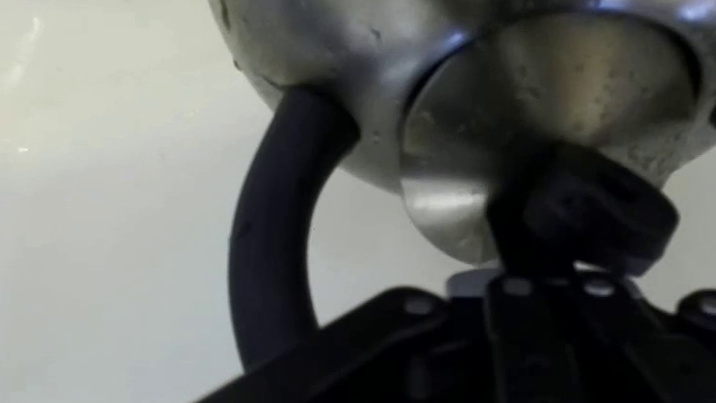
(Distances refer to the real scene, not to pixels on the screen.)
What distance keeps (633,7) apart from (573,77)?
0.052ft

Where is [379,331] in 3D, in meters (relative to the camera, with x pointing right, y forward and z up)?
(0.004, 0.113, -0.021)

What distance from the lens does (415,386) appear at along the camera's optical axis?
12.0 cm

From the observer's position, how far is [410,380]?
0.12 m

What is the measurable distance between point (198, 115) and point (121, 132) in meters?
0.04

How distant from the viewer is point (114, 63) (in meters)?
0.34

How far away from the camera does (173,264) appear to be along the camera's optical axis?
36.2cm

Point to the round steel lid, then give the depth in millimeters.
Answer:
(563, 78), 130 millimeters

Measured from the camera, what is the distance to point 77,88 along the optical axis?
35.3cm

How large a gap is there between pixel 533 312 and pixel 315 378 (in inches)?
1.54

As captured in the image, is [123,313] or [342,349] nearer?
[342,349]

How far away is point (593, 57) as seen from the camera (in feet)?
0.42

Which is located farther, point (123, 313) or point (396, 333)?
point (123, 313)

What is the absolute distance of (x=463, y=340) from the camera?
12.1 cm

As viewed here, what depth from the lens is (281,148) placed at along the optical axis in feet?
0.47

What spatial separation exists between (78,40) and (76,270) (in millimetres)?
122

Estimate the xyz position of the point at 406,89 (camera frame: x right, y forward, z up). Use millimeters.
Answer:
(10, 137, 22)

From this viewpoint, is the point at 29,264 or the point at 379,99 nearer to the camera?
the point at 379,99
